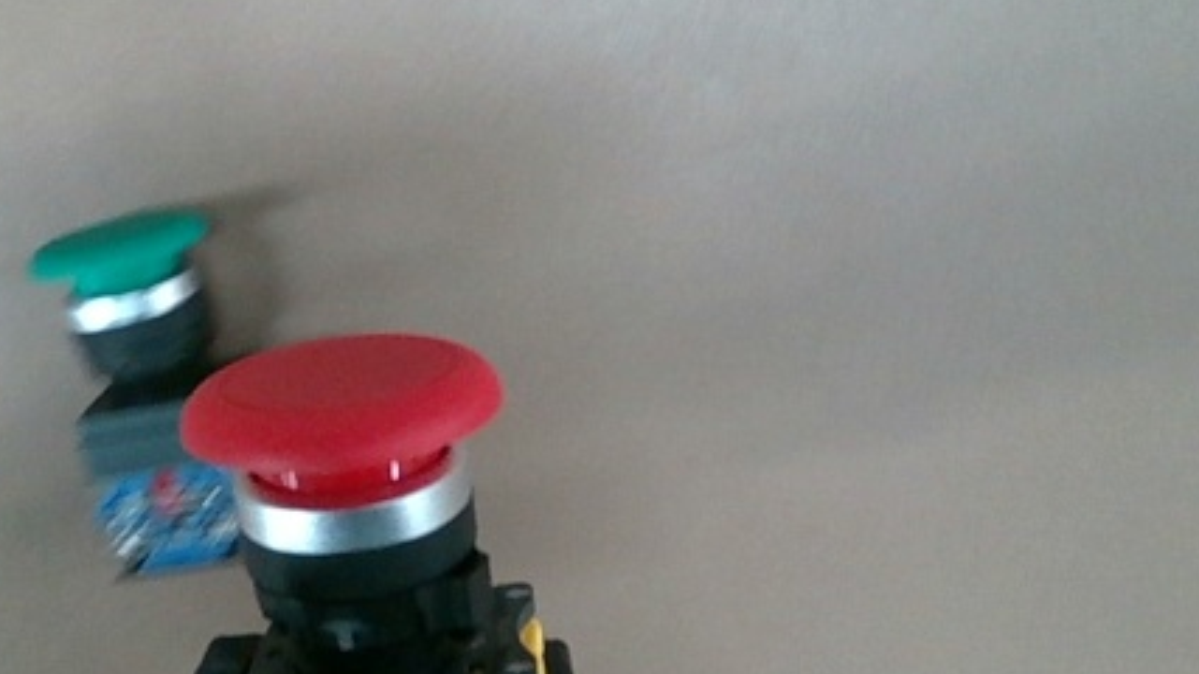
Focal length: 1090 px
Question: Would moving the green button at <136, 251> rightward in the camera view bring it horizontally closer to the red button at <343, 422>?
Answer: yes

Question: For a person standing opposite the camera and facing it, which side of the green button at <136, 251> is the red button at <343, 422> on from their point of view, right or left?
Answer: left

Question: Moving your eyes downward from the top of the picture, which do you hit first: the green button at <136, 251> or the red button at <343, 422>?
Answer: the green button

